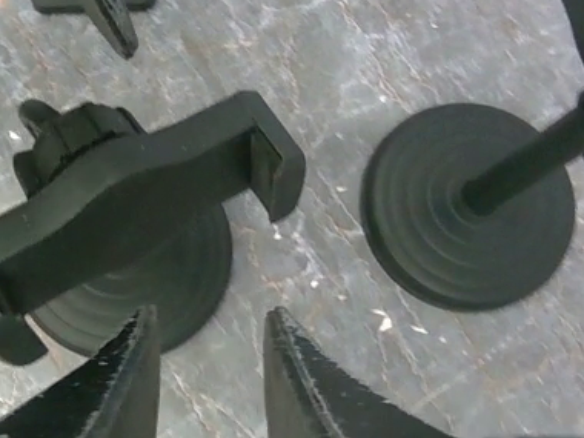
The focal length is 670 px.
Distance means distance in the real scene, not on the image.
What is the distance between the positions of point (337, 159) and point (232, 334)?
0.363 ft

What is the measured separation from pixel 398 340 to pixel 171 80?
0.19 m

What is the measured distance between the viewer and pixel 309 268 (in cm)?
35.2

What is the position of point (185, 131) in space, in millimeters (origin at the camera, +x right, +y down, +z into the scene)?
(-23, -18, 139)

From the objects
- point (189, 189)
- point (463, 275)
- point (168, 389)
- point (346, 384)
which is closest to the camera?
point (346, 384)

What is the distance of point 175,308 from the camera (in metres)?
0.33

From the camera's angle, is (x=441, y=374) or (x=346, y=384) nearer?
(x=346, y=384)

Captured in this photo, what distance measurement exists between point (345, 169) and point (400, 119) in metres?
0.04

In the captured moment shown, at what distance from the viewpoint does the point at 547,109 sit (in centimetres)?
39.3

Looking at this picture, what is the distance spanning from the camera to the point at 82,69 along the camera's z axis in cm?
36.1

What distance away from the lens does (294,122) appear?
0.37 meters

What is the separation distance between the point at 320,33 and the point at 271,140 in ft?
0.85

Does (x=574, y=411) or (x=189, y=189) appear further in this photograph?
(x=574, y=411)

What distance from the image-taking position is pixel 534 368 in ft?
1.17

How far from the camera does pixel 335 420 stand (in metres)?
0.08

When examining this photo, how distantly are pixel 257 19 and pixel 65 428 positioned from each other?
33.5 centimetres

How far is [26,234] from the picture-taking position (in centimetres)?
12.7

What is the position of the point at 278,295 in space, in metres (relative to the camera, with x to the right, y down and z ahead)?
(-0.008, 0.040, 0.346)

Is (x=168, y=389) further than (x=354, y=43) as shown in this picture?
No

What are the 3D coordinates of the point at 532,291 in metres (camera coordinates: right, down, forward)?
(0.121, 0.037, 0.353)

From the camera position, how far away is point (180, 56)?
37.1 centimetres

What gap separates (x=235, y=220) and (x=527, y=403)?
0.580 feet

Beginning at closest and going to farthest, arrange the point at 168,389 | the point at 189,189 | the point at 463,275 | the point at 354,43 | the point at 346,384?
the point at 346,384 < the point at 189,189 < the point at 168,389 < the point at 463,275 < the point at 354,43
